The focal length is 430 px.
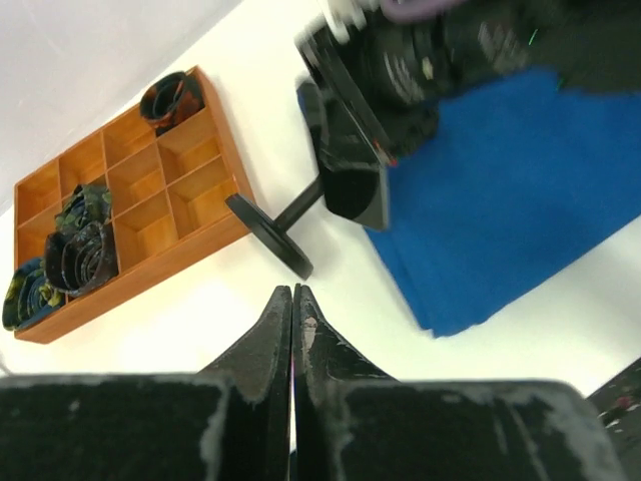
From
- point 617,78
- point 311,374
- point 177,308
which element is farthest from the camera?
point 177,308

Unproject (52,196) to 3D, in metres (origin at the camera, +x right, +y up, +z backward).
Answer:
(-0.427, 0.070, -0.665)

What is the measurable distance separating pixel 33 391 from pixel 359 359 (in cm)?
6.3

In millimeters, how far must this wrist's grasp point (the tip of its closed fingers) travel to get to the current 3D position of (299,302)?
23

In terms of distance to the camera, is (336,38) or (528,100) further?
(528,100)

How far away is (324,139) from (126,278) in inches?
11.81

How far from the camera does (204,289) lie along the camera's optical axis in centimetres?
51.3

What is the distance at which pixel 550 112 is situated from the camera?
16.89 inches

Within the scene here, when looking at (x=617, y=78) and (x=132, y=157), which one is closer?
(x=617, y=78)

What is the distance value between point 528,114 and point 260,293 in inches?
13.04

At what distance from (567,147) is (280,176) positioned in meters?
0.306

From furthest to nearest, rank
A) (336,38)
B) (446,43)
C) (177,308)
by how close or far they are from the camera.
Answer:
(177,308) → (336,38) → (446,43)

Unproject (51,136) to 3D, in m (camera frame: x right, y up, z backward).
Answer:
(-0.436, 0.168, -0.676)

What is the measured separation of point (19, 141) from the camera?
65.4cm

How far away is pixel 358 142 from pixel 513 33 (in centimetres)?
14.0

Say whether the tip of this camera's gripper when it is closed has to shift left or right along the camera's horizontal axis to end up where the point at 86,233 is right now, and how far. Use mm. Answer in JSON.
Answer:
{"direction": "left", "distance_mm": 286}

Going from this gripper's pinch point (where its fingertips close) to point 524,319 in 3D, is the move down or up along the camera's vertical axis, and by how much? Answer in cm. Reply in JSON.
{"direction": "down", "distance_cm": 5.0}

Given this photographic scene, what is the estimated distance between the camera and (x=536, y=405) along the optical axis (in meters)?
0.034

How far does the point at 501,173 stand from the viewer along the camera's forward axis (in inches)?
16.82

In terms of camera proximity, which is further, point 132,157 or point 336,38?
point 132,157

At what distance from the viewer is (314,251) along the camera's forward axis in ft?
1.579

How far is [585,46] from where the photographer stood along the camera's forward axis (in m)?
0.163

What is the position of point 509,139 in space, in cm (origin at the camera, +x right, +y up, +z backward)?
(18.5, 9.9, -43.4)

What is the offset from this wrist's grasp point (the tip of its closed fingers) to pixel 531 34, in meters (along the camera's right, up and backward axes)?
(0.098, 0.106, -0.037)

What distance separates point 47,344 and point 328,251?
40.9 centimetres

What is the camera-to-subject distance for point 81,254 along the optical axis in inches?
21.24

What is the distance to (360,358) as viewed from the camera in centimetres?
8.7
